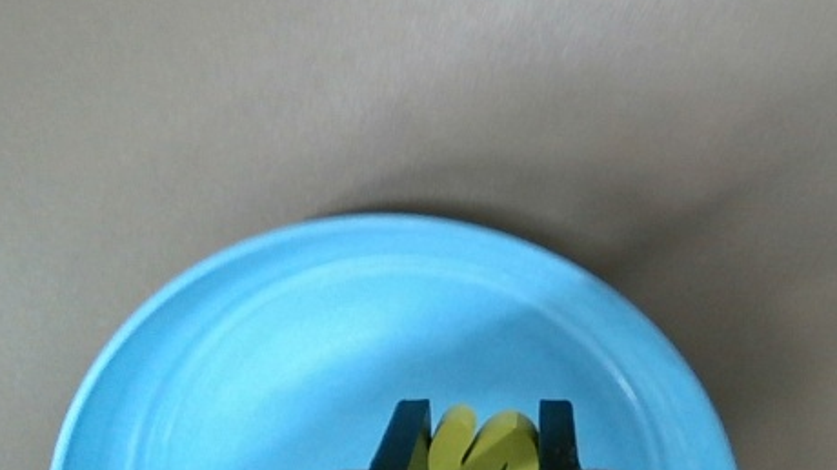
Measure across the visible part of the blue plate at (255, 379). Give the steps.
True size ≈ 16.9 cm
Opposite edges: (68, 412), (672, 347)
Apparent size = sqrt((672 - 68)^2 + (412 - 347)^2) = 607 px
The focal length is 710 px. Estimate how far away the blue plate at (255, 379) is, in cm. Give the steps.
Distance = focal length * true size / apparent size = 710 * 16.9 / 607 = 19.8 cm
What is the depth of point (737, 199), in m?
0.209
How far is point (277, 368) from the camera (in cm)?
21.0
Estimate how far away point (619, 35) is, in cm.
20.4
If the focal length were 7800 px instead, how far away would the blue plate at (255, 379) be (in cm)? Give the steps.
Distance = focal length * true size / apparent size = 7800 * 16.9 / 607 = 217.2 cm
